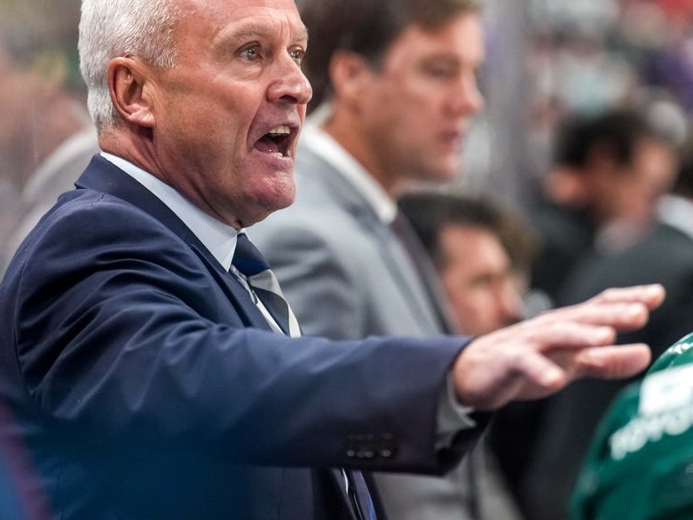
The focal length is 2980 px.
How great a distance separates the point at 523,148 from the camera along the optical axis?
11.7 metres

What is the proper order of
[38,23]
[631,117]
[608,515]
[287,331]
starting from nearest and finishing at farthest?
[608,515], [287,331], [38,23], [631,117]

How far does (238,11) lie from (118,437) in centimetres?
71

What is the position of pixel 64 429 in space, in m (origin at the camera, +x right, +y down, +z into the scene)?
(-0.26, 0.16, 2.80)

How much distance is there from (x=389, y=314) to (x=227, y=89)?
177 centimetres

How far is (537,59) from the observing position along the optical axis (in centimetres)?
1626

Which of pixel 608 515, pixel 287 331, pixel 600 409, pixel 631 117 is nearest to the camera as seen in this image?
pixel 608 515

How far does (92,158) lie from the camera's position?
3.23 meters

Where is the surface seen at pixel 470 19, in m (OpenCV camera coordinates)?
(0.24, -0.47, 5.87)

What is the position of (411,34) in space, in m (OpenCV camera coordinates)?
(0.13, -0.44, 5.75)

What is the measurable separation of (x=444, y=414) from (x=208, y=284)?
1.85ft

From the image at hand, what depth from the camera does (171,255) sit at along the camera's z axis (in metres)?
2.89

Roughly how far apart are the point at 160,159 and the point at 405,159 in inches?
95.0

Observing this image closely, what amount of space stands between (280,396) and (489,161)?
8867mm

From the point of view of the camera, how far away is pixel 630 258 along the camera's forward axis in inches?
315

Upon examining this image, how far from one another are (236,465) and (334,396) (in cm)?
35

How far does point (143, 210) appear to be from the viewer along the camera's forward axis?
10.0 feet

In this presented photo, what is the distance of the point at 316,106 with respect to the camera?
5834 mm

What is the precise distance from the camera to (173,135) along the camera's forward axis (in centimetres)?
322

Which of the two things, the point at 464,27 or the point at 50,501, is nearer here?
the point at 50,501

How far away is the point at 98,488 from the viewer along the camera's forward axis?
2.84m

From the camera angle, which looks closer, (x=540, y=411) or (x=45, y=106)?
(x=45, y=106)

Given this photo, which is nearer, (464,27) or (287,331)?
(287,331)
